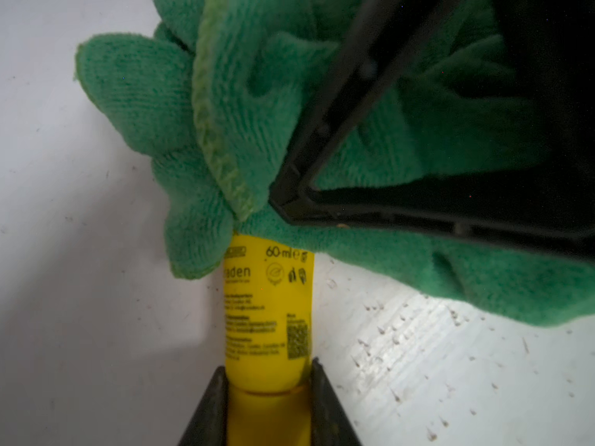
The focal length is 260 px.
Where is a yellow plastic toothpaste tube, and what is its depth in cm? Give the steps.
Position in the image: (267, 269)
Edges: (225, 349), (311, 349)
Size in pixels = 311 - 225 = 86 px
Actual size ≈ 2.9 cm
Depth = focal length · actual size / size in pixels = 260 · 2.9 / 86 = 8.8 cm
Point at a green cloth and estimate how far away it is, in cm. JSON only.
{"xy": [446, 107], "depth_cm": 5.1}
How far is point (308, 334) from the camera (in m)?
0.090
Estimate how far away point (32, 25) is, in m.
0.127
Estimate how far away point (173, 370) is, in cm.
10.6
